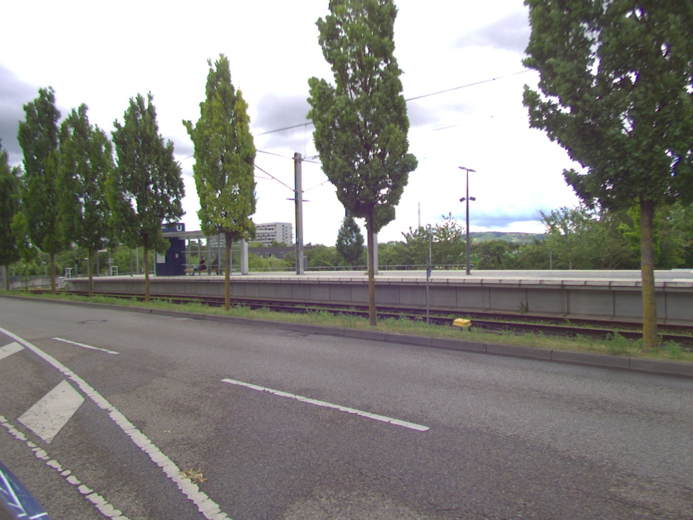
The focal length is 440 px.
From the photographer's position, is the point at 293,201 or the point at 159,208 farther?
the point at 293,201

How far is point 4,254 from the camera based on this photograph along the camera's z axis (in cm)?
3143

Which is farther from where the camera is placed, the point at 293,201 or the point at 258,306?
the point at 293,201

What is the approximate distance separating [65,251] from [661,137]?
2833 centimetres

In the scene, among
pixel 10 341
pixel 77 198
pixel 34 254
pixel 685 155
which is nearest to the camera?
pixel 685 155

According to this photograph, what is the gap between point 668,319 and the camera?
11.4 m

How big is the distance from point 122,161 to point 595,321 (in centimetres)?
1698

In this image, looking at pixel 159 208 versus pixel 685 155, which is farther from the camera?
pixel 159 208

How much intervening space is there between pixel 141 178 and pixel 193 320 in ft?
24.6

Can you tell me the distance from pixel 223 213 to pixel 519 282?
31.7 feet

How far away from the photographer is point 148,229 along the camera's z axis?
1709 cm

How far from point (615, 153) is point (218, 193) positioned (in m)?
11.1

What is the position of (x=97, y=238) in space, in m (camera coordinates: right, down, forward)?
(-11.72, -0.98, 20.96)

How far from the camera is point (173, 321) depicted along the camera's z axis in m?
12.1

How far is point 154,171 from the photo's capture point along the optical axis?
17094 millimetres

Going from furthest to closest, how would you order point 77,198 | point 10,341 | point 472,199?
point 77,198
point 472,199
point 10,341

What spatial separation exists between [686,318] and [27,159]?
30103 millimetres

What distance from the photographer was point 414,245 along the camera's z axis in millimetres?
32492

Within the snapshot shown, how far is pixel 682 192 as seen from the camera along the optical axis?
679cm

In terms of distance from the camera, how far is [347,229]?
125ft

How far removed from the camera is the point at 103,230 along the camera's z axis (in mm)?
21027

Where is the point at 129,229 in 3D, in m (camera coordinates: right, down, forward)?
(-8.26, -1.14, 16.92)

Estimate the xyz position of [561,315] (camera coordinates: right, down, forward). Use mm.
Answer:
(6344, 1582, 12885)
